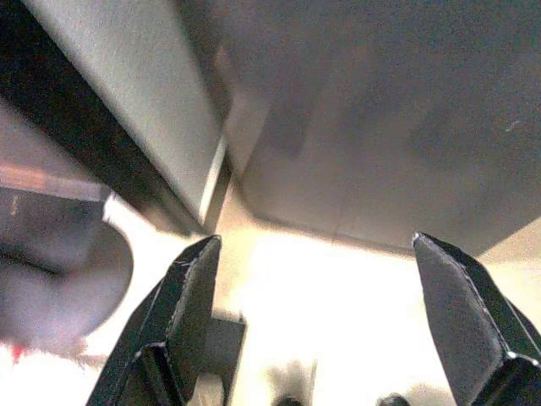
Q1. How much distance separates the camera from pixel (494, 326)? Roughly is fine. Tell me briefly.
A1. The camera depth at pixel (494, 326) is 7 centimetres.

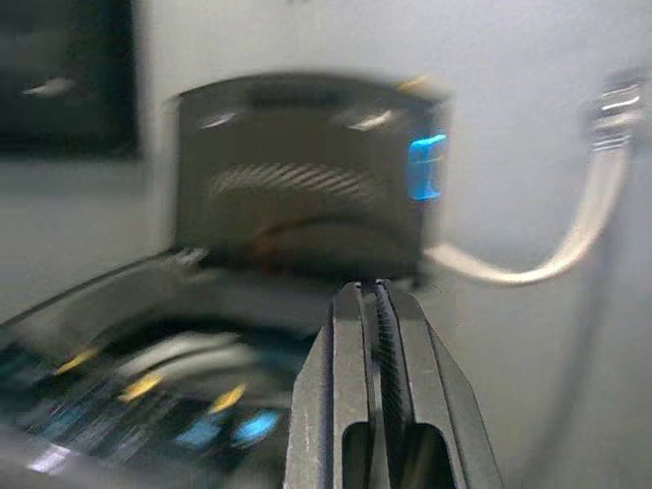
Q2. How much distance separates the camera from pixel (476, 42)? Roughly is fine. Tell me briefly.
A2. The camera depth at pixel (476, 42) is 64 centimetres.

